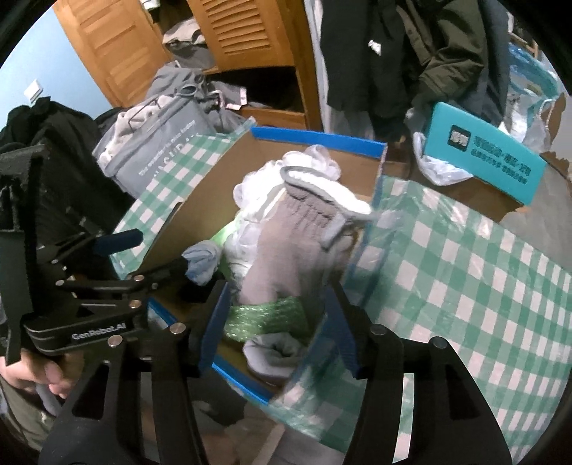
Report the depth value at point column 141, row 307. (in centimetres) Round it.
Point column 141, row 307 sits about 10 cm away.
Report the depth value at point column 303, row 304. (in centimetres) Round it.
Point column 303, row 304 sits about 20 cm away.
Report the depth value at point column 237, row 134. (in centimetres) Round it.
Point column 237, row 134 sits about 63 cm away.
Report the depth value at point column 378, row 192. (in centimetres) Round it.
Point column 378, row 192 sits about 24 cm away.
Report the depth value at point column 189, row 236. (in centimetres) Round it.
Point column 189, row 236 sits about 30 cm away.
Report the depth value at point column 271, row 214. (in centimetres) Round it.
Point column 271, row 214 sits about 20 cm away.
